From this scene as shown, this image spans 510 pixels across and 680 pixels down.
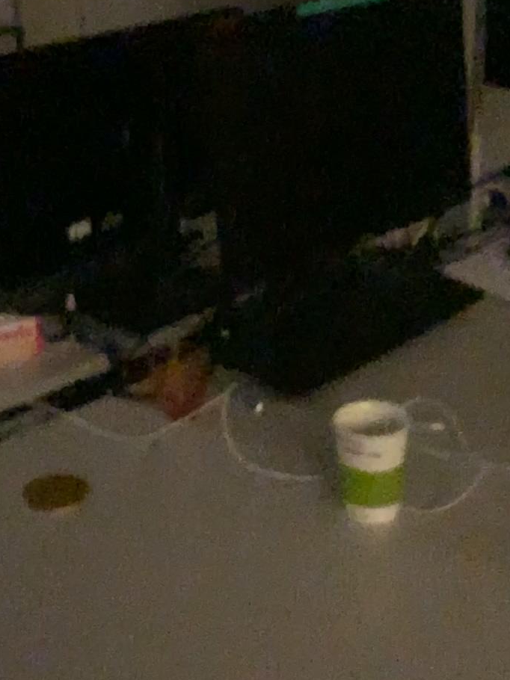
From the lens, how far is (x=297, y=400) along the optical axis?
67.4 inches

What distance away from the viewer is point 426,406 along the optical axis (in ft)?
5.54

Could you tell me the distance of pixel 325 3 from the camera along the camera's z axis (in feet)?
5.54

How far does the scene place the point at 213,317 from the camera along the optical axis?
1.83 metres

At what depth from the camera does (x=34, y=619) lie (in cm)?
126

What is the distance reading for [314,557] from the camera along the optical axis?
1.36m

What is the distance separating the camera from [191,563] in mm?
1354

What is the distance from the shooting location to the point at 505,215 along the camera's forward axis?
237 centimetres

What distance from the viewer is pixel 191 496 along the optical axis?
59.1 inches
